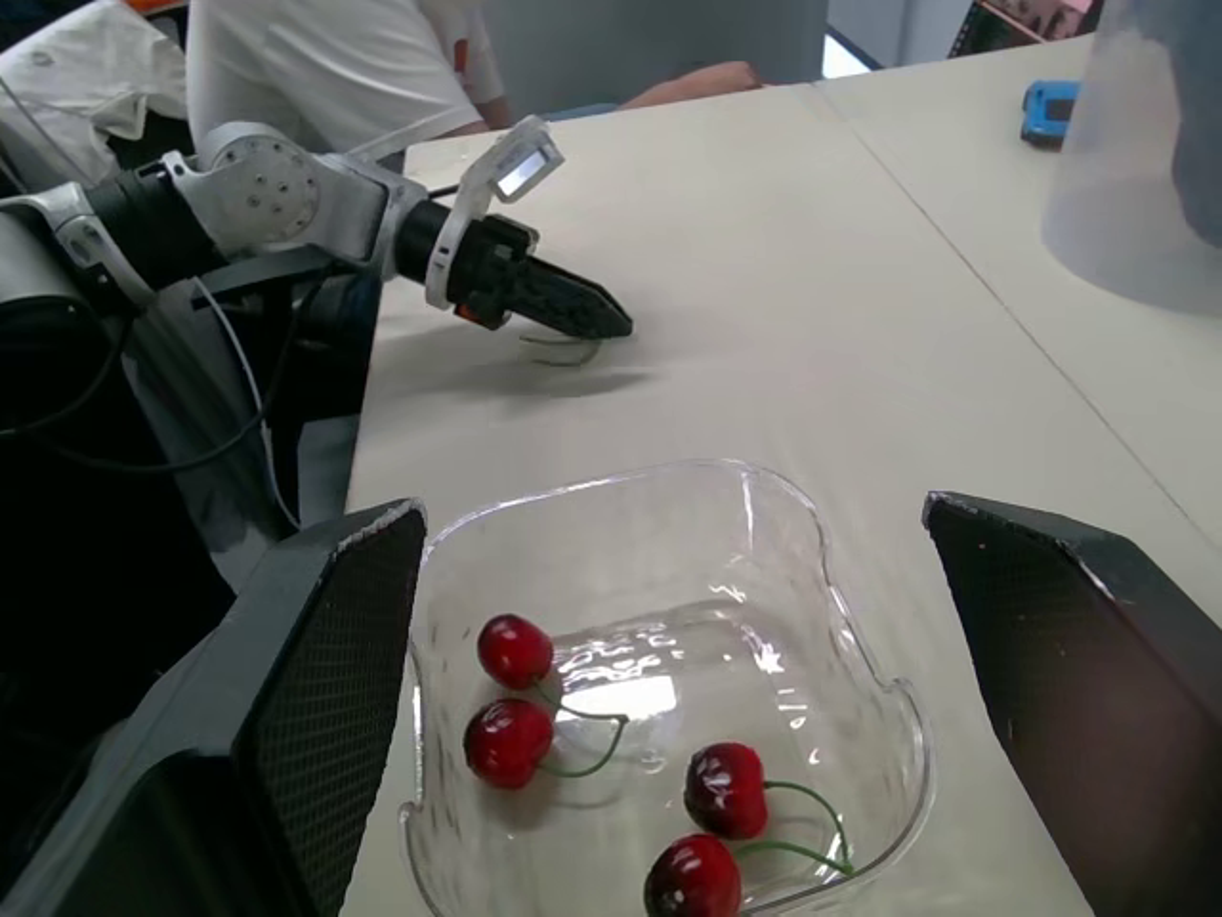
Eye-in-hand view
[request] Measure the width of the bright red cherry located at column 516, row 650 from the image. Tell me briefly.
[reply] Close to 1.2 inches.
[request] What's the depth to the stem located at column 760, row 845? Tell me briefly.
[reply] That's 9.9 inches.
